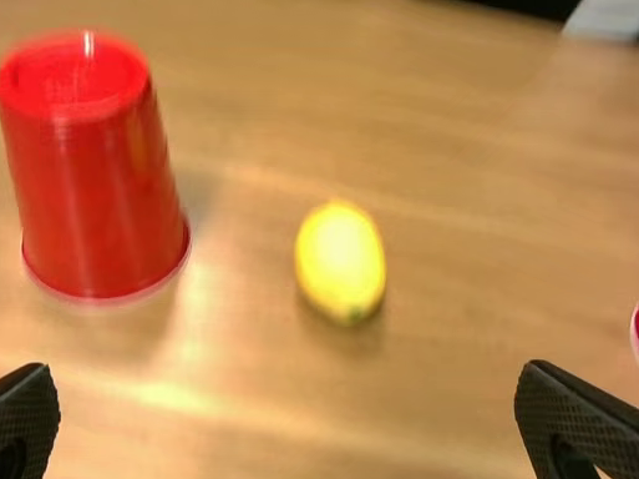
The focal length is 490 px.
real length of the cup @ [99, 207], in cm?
13.3
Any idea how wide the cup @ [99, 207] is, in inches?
2.7
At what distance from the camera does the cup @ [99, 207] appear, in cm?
21.9
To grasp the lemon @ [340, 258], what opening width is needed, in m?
0.047
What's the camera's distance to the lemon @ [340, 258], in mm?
249
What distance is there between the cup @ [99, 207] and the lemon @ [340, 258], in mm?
119
